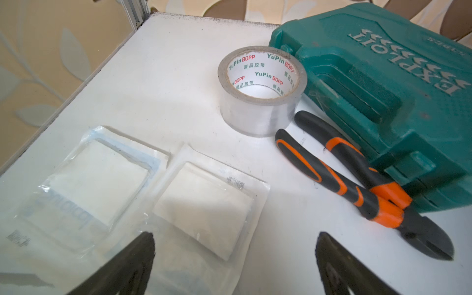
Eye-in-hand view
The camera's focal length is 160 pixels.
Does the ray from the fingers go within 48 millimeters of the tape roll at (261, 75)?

No

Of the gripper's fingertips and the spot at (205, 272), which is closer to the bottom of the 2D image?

The spot at (205, 272)

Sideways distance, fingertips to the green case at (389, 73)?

154 millimeters right

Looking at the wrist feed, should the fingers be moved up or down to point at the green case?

Up

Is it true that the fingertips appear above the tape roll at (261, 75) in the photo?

No

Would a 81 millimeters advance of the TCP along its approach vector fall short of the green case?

Yes

